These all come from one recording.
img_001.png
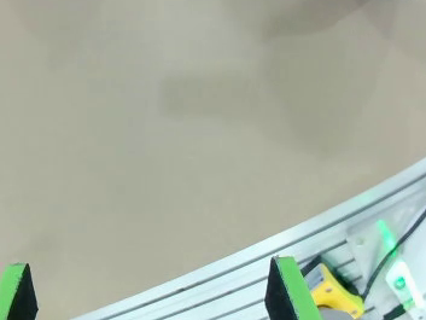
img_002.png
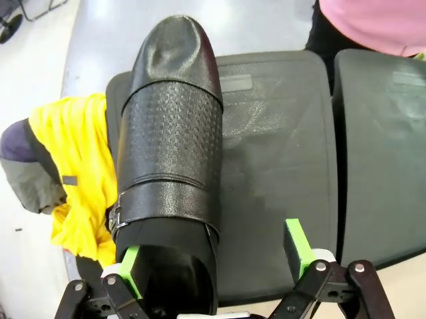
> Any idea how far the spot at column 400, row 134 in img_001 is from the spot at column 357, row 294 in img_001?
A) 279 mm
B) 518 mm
A
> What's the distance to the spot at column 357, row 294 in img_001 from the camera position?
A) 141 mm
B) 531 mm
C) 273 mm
B
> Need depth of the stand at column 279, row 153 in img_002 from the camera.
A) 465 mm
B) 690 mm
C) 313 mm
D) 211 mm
D
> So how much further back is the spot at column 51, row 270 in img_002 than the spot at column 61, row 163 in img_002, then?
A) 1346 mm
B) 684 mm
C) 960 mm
B
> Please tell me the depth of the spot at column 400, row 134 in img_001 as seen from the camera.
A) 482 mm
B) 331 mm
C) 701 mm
B
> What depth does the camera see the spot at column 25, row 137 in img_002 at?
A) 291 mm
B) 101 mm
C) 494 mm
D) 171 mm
C
